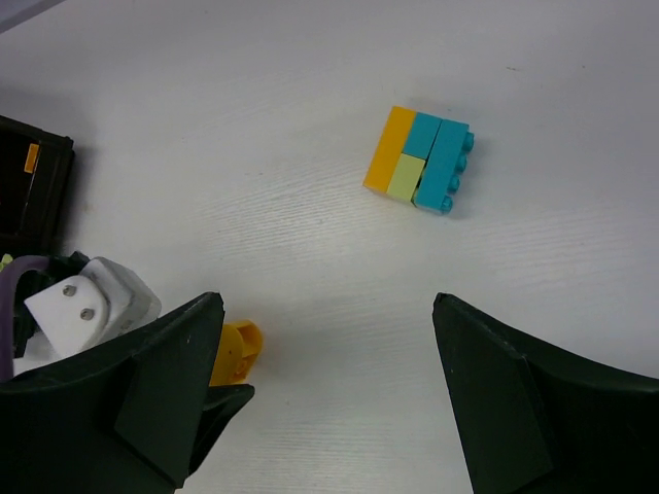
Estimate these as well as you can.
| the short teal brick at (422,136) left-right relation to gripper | Right. |
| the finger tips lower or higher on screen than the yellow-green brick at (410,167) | Lower. |
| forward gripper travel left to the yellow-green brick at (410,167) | 15.0 centimetres. |
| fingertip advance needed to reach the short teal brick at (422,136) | 16.6 centimetres. |
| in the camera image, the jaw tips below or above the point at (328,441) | Above. |
